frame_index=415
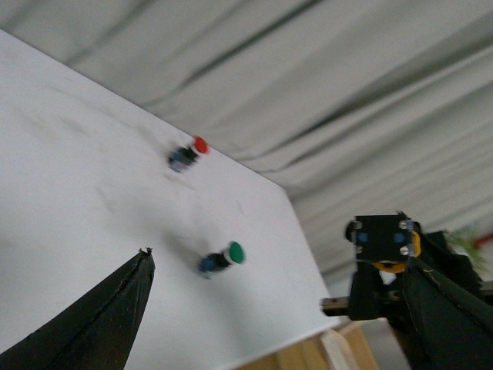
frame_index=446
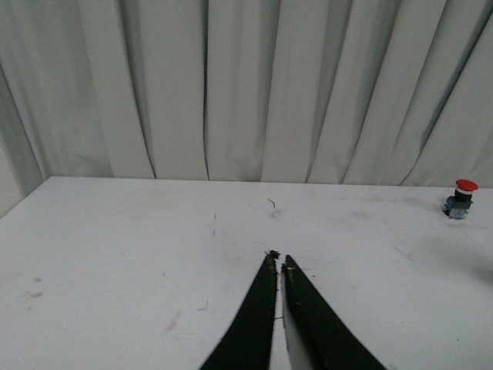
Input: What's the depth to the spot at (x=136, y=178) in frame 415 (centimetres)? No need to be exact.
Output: Roughly 49 centimeters.
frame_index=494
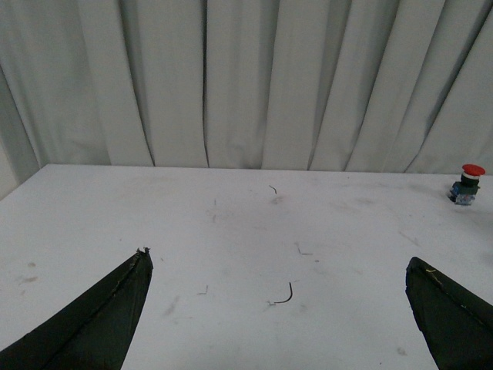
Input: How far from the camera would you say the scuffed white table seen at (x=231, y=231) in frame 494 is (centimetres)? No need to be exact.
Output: Around 52 centimeters.
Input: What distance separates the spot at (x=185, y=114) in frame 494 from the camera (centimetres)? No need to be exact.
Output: Around 62 centimeters.
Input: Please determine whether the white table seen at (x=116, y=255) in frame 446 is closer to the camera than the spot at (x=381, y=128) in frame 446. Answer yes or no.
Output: yes
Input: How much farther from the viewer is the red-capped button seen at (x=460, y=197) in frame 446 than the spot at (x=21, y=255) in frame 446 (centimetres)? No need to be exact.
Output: The red-capped button seen at (x=460, y=197) in frame 446 is farther by 11 centimeters.
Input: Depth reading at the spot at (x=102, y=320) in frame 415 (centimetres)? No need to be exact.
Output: 7 centimeters.
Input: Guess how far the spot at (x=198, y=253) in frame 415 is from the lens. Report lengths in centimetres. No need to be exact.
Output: Roughly 53 centimeters from the viewpoint.
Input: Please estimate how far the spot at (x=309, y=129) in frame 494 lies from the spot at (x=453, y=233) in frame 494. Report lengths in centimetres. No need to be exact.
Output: My estimate is 32 centimeters.
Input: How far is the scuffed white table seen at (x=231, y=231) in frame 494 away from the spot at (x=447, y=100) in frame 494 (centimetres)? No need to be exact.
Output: Looks like 49 centimeters.
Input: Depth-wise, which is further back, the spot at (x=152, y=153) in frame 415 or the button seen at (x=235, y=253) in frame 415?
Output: The spot at (x=152, y=153) in frame 415 is farther.
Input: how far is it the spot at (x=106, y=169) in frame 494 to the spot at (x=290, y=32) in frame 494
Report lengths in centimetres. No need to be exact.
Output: 48 centimeters
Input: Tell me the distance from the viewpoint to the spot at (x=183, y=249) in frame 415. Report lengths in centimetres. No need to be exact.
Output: The spot at (x=183, y=249) in frame 415 sits about 50 centimeters away.
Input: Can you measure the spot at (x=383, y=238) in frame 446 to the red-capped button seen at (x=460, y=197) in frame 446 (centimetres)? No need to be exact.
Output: approx 19 centimeters
